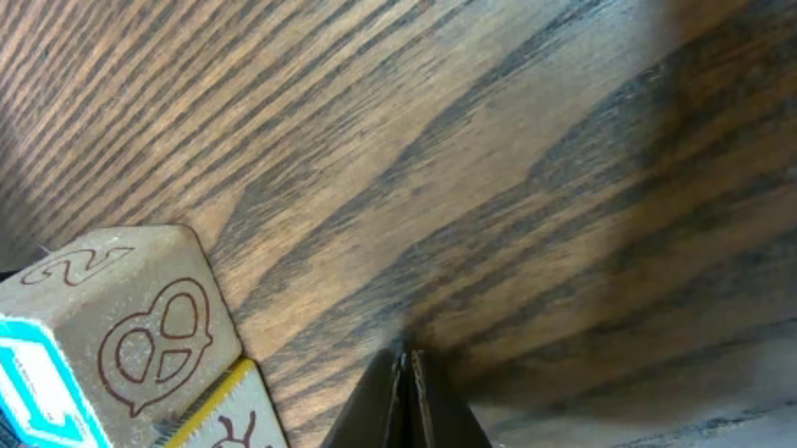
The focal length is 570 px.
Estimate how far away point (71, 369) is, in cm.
8.5
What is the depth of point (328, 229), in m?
0.092
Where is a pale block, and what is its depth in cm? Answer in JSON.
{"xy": [99, 339], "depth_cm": 8.9}
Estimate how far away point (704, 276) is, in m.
0.069
